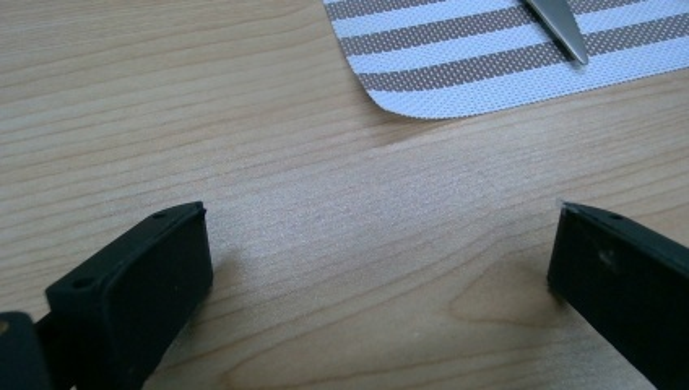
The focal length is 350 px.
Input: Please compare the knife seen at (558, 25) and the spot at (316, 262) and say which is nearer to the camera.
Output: The spot at (316, 262)
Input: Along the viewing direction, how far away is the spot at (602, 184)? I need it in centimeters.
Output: Approximately 11.2cm
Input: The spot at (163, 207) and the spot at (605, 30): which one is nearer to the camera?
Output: The spot at (163, 207)
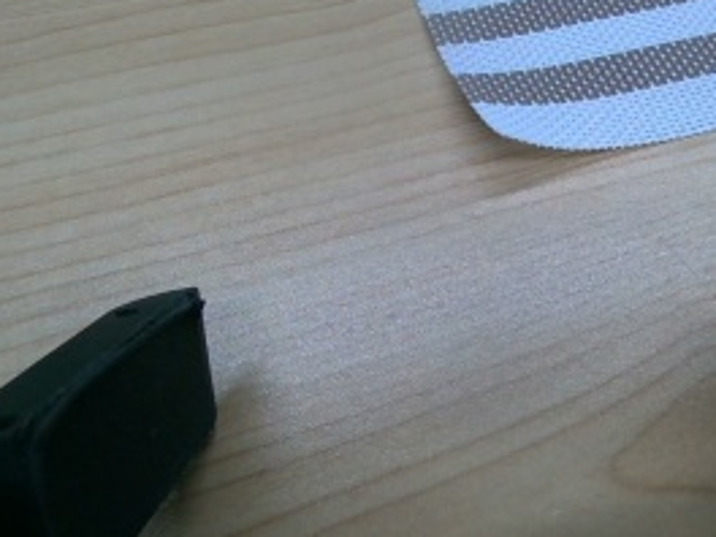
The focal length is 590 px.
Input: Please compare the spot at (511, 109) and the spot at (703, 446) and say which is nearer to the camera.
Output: The spot at (703, 446)
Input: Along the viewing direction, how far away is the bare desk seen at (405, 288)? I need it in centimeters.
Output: Approximately 10.8cm
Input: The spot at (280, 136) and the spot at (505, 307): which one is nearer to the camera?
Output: The spot at (505, 307)
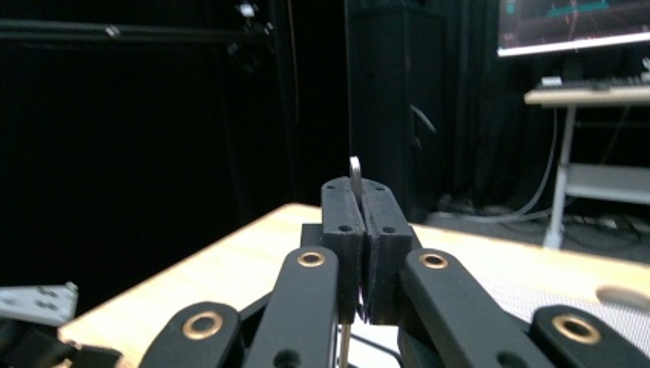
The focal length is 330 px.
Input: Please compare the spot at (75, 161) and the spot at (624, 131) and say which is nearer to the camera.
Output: The spot at (75, 161)
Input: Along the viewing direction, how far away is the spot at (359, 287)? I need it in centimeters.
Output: Approximately 8.3cm
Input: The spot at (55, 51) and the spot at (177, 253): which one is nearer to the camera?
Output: The spot at (55, 51)
